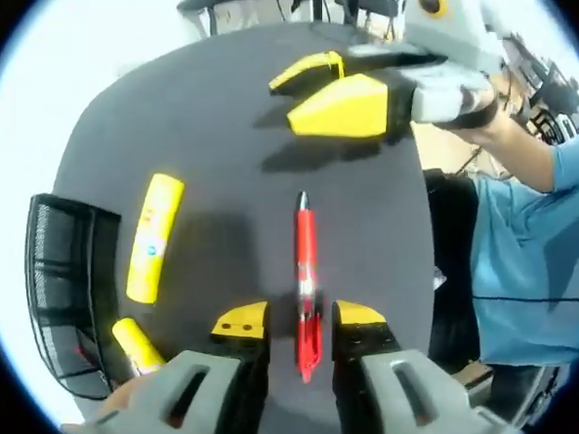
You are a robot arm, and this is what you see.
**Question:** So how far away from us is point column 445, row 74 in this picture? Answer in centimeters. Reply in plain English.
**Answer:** Maybe 7.3 cm.

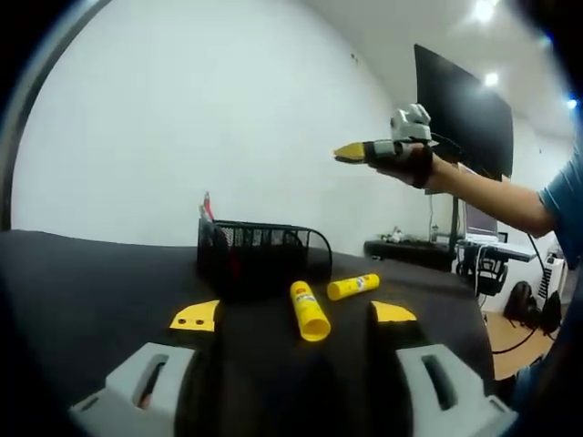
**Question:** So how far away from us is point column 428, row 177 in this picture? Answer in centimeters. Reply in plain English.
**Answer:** Maybe 28.5 cm.

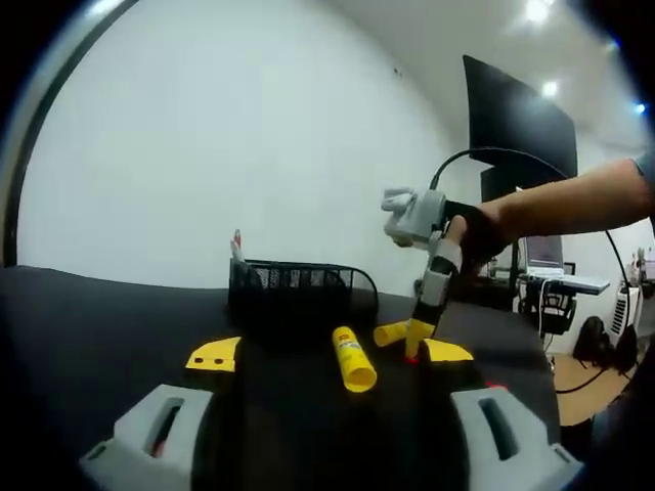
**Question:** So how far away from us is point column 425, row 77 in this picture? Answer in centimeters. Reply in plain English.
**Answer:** Maybe 141.0 cm.

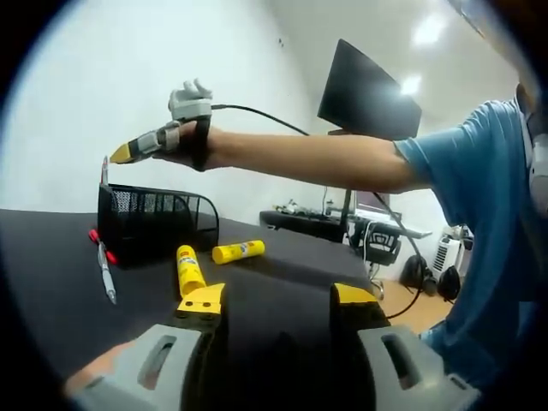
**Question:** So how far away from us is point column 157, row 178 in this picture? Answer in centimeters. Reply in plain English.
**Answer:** Maybe 56.8 cm.

